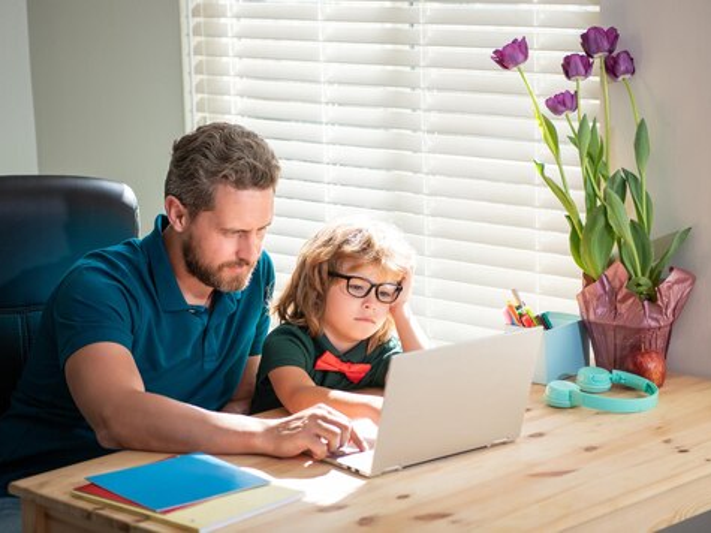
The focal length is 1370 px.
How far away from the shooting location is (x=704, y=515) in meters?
2.74

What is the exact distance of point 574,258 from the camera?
268 cm

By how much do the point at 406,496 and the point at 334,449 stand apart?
0.70ft

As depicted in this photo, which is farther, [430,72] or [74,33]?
[74,33]

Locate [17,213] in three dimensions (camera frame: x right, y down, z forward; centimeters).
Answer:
(-64, -10, 262)

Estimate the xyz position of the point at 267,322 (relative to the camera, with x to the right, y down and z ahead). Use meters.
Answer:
(-0.18, 0.11, 2.73)

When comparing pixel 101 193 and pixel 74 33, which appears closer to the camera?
pixel 101 193

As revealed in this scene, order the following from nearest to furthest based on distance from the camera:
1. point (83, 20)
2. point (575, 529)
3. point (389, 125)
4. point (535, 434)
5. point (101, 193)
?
1. point (575, 529)
2. point (535, 434)
3. point (101, 193)
4. point (389, 125)
5. point (83, 20)

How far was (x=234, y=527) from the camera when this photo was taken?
1886 mm

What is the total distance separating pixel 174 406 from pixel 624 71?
42.2 inches

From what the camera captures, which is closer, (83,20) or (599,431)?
(599,431)

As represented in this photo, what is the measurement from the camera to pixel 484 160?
3.05m

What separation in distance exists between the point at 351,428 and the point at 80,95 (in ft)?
6.71

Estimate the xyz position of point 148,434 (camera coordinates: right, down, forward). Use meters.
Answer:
(-0.33, 0.27, 2.21)

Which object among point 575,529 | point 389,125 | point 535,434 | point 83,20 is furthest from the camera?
point 83,20

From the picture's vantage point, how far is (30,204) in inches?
104

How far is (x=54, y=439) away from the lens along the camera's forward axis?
2540 millimetres

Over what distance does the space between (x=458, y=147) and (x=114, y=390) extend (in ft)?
3.70

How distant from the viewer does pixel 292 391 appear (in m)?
2.45

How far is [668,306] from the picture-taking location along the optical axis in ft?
8.50

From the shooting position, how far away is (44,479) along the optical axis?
210cm

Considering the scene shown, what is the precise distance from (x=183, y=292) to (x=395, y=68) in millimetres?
954

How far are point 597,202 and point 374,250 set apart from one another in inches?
19.3
